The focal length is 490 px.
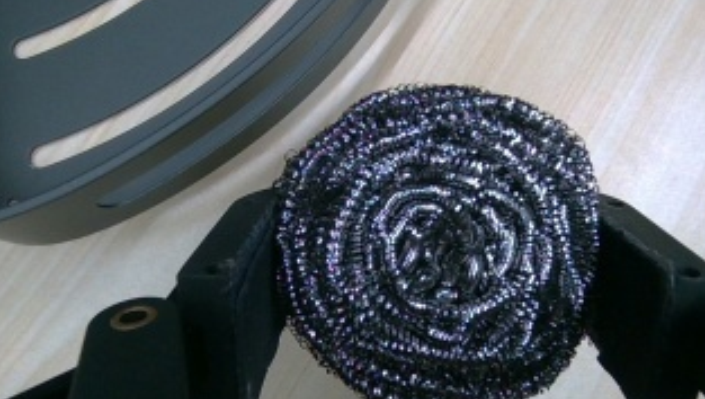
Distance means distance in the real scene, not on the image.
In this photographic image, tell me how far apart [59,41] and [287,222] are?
0.14 meters

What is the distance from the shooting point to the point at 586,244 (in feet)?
0.27

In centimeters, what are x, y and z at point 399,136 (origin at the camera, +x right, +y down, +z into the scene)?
(0.8, -1.1, 8.2)

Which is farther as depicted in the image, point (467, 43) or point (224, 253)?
point (467, 43)

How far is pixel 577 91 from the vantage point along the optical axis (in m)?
0.17

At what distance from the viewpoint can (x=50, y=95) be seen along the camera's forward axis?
175 millimetres

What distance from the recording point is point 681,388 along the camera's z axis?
7.0 cm

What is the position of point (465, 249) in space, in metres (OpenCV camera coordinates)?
(0.019, 0.008, 0.079)

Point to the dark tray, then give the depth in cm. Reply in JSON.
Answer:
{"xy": [118, 68], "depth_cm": 17.6}

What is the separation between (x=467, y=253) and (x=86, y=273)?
0.14m

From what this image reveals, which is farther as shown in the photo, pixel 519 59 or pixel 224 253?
pixel 519 59

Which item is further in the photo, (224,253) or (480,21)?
(480,21)

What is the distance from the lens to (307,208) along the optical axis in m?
0.09

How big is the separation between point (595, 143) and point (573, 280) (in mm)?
105

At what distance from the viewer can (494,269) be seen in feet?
0.26

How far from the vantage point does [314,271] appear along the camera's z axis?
0.08 metres

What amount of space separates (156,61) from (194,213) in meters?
0.06

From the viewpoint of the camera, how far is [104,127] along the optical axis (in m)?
0.17
